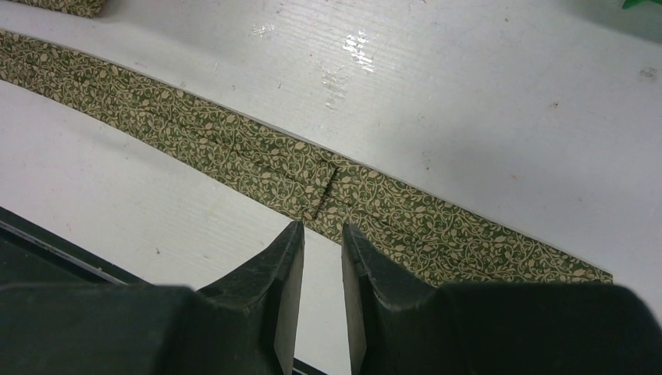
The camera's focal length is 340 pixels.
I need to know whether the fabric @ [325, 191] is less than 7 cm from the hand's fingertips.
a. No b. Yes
a. No
